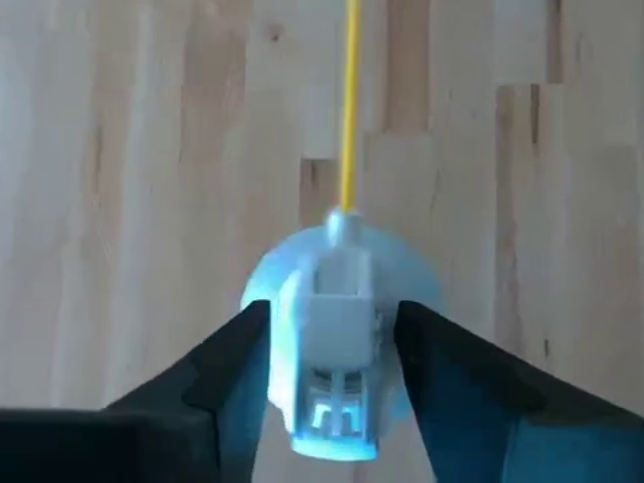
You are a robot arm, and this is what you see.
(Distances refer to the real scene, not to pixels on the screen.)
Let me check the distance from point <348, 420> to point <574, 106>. approx 30.2 cm
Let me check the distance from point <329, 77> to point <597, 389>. approx 27.8 cm
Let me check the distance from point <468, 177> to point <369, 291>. approx 23.3 cm
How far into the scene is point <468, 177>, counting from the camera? 30.7 cm, roughly.
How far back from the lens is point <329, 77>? Approximately 31.9 cm.
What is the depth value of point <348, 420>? It's roughly 9.3 cm from the lens.
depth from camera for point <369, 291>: Its depth is about 9.9 cm.
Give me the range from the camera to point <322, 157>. Its depth is about 31.3 cm.
